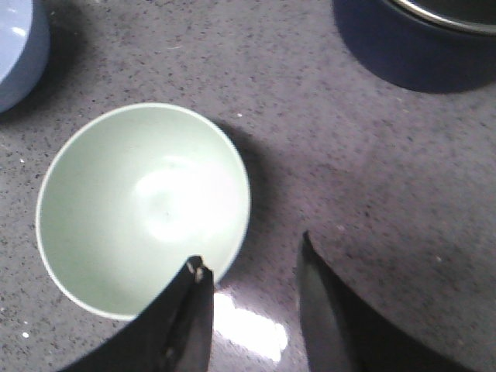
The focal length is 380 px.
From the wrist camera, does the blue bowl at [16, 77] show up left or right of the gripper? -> left
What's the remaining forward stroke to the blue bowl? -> 183 millimetres
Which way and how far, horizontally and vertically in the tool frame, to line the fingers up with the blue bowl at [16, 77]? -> 164 millimetres left, then 42 millimetres up
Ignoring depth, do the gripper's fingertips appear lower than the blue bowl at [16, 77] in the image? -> yes
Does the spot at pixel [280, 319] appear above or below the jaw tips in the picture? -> below
